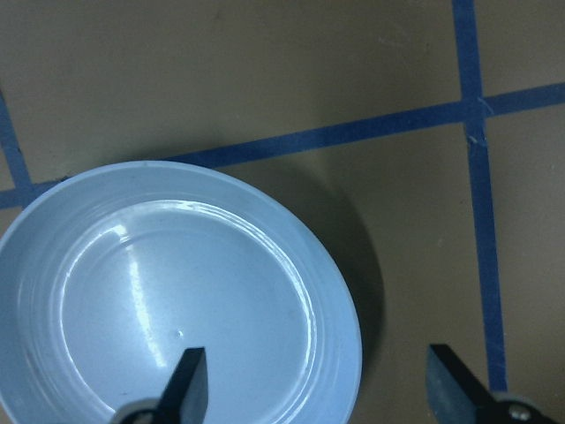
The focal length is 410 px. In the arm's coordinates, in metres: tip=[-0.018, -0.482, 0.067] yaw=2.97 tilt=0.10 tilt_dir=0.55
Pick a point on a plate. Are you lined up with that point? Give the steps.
Plate: at (139, 262)
Going straight down, the gripper lands at: (315, 306)
Gap right in the image: about -0.095 m
Gap up in the image: about 0.023 m
Image right, in the arm's axes = (cos(yaw), sin(yaw)) = (cos(2.97), sin(2.97)) = (-0.985, 0.171)
Image up, in the arm's axes = (-sin(yaw), cos(yaw)) = (-0.171, -0.985)
Move = gap right * image right + gap up * image up = -0.095 * (-0.985, 0.171) + 0.023 * (-0.171, -0.985) = (0.090, -0.039) m
Target = tip + move = (-0.018, -0.482) + (0.090, -0.039) = (0.072, -0.521) m
Distance to move = sqrt(0.090^2 + (-0.039)^2) = 0.098 m
Lined up (within 0.02 m)? 0.098 >= 0.02, so no
